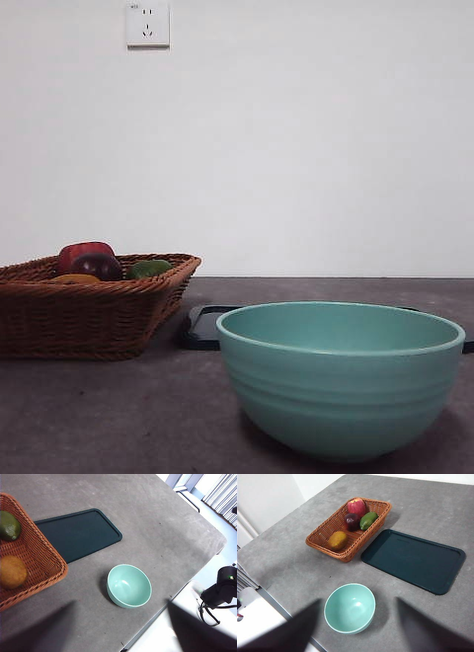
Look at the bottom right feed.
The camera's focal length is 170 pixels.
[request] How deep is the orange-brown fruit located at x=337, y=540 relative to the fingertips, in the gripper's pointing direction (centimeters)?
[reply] 41.8 centimeters.
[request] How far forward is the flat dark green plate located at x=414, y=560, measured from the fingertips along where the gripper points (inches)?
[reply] 13.7 inches.
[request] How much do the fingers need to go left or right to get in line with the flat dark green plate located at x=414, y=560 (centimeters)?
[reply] Right: 16.3 centimeters.
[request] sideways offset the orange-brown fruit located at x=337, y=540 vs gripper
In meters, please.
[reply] Left: 0.067 meters.
